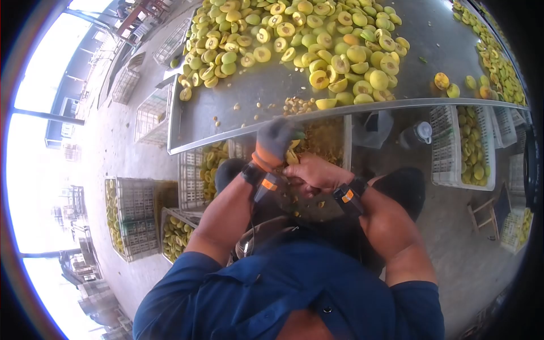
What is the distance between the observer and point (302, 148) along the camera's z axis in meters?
0.840

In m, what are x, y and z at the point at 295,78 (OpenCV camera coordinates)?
(0.074, -0.295, 0.518)

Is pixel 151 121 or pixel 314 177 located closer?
pixel 314 177

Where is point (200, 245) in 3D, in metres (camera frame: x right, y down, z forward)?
(-0.146, 0.154, 0.306)

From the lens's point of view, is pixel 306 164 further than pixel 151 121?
No

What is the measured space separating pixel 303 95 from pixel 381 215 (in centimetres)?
40.8

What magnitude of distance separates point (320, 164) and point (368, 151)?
65.2 cm

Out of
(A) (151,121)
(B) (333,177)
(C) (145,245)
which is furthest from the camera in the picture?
(A) (151,121)

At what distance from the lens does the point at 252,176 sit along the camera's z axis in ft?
1.242

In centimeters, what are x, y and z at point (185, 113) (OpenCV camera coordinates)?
(-37.7, -23.9, 66.8)

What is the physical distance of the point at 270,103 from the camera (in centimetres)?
53.9

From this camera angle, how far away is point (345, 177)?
340 millimetres

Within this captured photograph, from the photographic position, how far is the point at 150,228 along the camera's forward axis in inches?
31.54

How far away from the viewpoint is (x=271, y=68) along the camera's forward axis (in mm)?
547

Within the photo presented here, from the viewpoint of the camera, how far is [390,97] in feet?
1.298

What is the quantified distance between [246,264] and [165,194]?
3.087 feet

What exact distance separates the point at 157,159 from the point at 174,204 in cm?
51.9

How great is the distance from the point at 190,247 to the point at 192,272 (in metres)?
0.107

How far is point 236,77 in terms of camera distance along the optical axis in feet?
1.970

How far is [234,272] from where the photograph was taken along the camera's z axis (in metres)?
0.211

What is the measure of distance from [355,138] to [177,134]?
0.853 metres

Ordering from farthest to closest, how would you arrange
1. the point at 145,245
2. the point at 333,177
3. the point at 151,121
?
the point at 151,121 > the point at 145,245 > the point at 333,177

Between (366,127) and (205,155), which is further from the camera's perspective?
(205,155)
